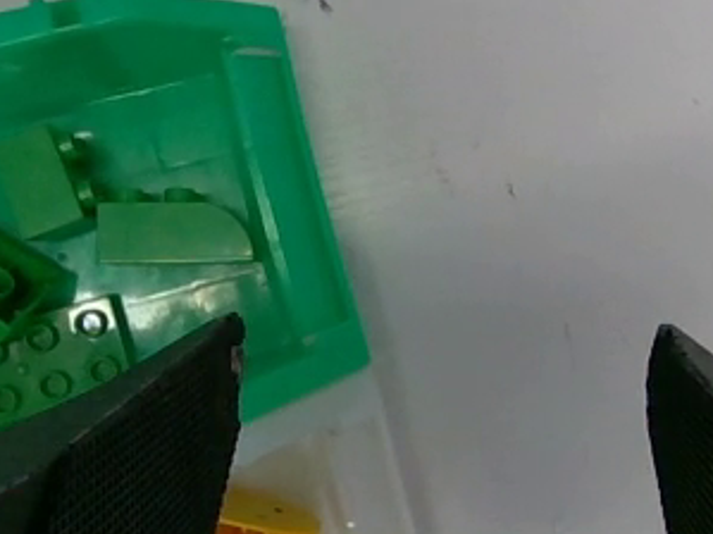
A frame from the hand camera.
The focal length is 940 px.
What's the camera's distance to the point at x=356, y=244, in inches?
roughly 13.2 in
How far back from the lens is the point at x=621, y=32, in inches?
roughly 13.4 in
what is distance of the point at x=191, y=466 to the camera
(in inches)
roughly 5.2 in
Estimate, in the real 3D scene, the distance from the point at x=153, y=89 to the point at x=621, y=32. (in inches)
roughly 6.7 in
